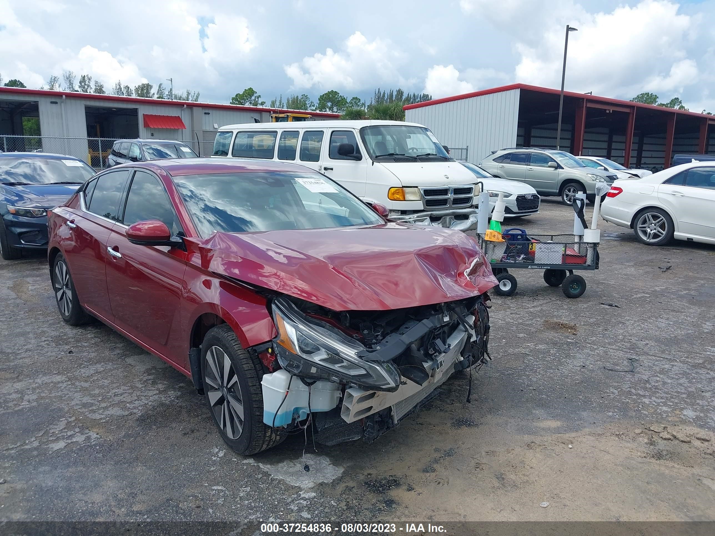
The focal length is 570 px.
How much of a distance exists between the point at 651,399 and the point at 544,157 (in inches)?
588

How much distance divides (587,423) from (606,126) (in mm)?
42142

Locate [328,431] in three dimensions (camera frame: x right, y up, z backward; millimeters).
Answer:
(-155, -882, -3072)

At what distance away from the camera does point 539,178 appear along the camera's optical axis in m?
18.0

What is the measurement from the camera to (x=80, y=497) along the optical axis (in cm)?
294

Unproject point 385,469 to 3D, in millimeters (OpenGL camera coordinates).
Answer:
(160, -1144, -3223)

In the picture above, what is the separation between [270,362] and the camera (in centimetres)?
303

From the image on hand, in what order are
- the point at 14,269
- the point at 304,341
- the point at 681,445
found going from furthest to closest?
the point at 14,269
the point at 681,445
the point at 304,341

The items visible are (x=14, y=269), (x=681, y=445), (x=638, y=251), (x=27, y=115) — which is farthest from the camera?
(x=27, y=115)

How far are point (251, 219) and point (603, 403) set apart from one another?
2.84 m

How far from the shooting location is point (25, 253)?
9438 millimetres

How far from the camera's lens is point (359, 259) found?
10.7ft

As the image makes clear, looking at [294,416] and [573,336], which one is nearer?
[294,416]

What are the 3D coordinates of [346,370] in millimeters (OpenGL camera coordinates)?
(-53, -509, -2824)

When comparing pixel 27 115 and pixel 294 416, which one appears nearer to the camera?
pixel 294 416

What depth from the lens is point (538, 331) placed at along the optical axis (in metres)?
5.71

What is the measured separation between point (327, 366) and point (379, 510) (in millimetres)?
771

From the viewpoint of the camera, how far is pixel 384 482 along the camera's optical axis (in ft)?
10.1

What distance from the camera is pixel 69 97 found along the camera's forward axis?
101 feet

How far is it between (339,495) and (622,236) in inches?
430

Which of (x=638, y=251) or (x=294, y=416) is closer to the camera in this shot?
(x=294, y=416)

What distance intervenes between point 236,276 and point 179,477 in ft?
3.75

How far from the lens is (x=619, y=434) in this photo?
3.65 m
